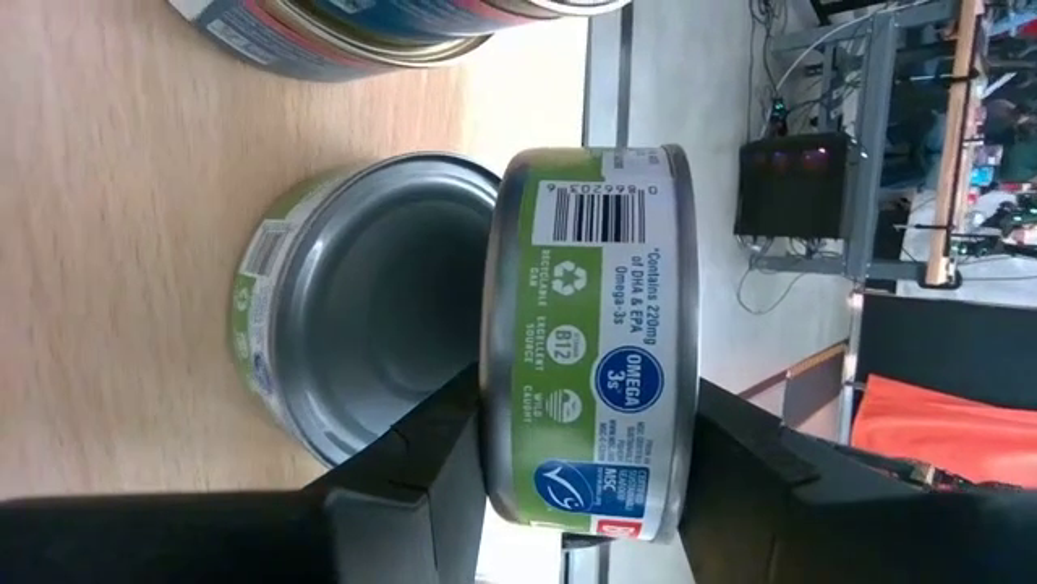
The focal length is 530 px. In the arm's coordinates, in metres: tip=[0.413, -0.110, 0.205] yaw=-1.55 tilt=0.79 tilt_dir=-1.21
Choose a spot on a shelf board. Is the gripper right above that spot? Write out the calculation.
Shelf board: at (132, 244)
Where the gripper would land: (253, 290)
Offset right in the image ~ -0.051 m
Offset up in the image ~ 0.024 m
Image right, in the arm's axes = (cos(yaw), sin(yaw)) = (cos(-1.55), sin(-1.55)) = (0.021, -1.000)
Image up, in the arm's axes = (-sin(yaw), cos(yaw)) = (1.000, 0.021)
Move = offset right * image right + offset up * image up = -0.051 * (0.021, -1.000) + 0.024 * (1.000, 0.021) = (0.023, 0.052) m
Goal = tip + move = (0.413, -0.110) + (0.023, 0.052) = (0.436, -0.058) m
Distance to move = sqrt(0.023**2 + 0.052**2) = 0.057 m
Lined up (within 0.02 m)? 0.057 >= 0.02, so no
